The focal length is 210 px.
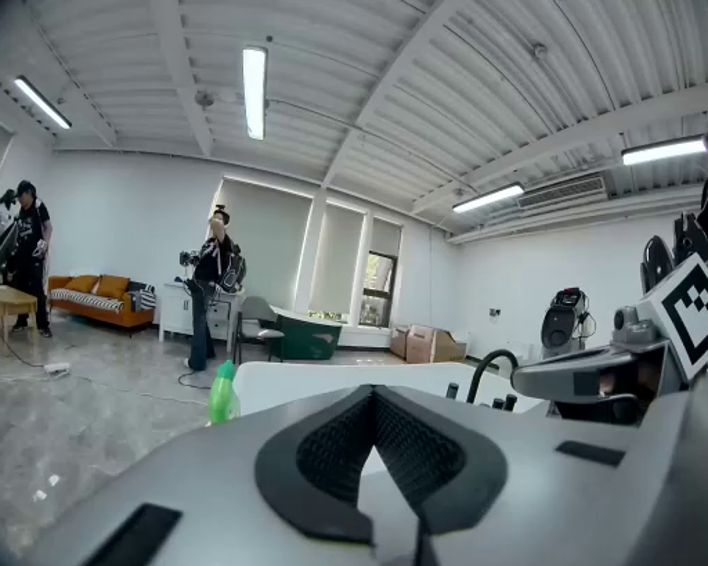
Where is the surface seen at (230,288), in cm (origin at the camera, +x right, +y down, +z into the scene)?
(-115.6, 4.9, 181.6)

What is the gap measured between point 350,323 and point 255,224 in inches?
87.38

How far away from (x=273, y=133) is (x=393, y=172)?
1717 mm

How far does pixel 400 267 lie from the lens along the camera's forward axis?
12.362 feet

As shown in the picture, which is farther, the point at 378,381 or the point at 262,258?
the point at 262,258

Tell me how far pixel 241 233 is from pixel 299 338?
1821mm

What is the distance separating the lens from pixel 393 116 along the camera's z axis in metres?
1.814

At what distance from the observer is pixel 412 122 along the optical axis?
183.3cm

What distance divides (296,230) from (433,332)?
258.7cm

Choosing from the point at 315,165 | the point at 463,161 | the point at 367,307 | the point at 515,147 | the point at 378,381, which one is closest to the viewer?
the point at 378,381

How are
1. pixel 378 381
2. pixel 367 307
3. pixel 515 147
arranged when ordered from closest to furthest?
1. pixel 378 381
2. pixel 515 147
3. pixel 367 307

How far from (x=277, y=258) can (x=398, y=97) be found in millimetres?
2631

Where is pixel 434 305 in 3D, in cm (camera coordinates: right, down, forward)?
(162.9, 44.8, 401.7)

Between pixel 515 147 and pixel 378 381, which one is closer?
pixel 378 381

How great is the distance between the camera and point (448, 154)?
217.9 cm

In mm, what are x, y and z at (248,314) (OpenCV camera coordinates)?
(-1131, 336, 2110)

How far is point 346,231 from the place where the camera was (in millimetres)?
3549

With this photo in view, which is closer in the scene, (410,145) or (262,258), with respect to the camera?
(410,145)

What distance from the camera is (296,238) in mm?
3266

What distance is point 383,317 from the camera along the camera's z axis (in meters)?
3.921

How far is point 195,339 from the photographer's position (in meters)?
1.706

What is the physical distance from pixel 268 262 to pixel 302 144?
69.02 inches

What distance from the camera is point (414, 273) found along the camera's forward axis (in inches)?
152.43
